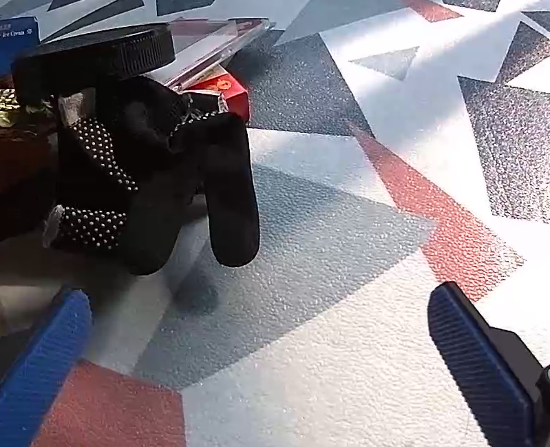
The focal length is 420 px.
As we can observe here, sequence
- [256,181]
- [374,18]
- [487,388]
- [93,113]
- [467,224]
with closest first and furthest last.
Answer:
[487,388]
[93,113]
[467,224]
[256,181]
[374,18]

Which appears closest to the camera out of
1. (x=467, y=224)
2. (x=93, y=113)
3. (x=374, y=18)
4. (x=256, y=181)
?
(x=93, y=113)

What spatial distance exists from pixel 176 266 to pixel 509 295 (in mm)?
161

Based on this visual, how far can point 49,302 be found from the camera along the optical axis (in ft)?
0.615

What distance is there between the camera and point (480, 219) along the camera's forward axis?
0.680 feet

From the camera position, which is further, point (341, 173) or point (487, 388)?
point (341, 173)

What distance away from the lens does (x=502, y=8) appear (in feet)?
1.247

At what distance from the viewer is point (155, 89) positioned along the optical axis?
193mm

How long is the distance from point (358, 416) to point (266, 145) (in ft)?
0.530

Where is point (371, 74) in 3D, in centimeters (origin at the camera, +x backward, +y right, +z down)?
(-29.6, 7.3, -11.0)

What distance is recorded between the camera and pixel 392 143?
246 millimetres

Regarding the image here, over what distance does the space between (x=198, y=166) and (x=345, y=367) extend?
110 mm

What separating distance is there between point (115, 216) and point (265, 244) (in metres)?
0.073

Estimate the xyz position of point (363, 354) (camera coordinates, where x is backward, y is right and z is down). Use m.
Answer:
(-0.169, 0.037, 0.055)

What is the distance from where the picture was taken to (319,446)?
146 millimetres

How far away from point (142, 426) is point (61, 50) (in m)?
0.167

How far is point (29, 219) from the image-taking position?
0.221 m

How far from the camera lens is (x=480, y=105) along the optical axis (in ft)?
0.879

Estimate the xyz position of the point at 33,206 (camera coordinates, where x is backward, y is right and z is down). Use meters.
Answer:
(-0.227, -0.146, -0.006)

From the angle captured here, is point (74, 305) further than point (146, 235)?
No

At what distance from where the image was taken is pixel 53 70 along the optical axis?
0.166 meters

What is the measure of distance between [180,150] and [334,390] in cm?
12.3

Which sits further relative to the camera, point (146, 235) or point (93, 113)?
point (93, 113)
